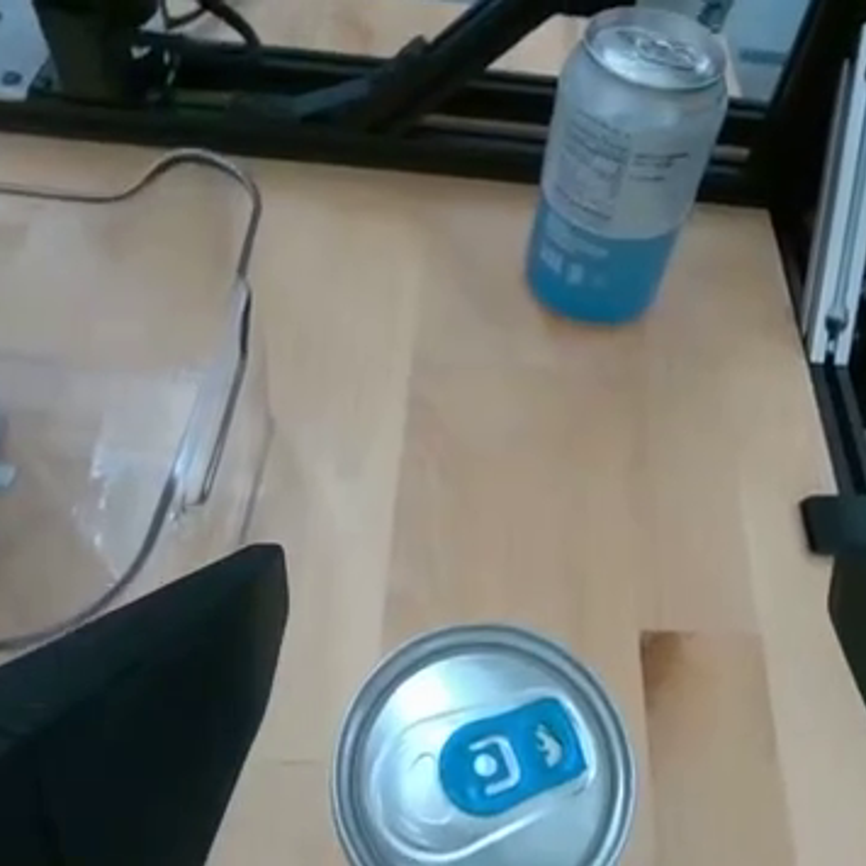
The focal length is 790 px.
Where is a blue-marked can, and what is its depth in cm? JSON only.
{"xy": [643, 81], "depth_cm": 27.9}
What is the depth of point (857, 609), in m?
0.105
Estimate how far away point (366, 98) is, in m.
0.404
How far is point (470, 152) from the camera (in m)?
0.421
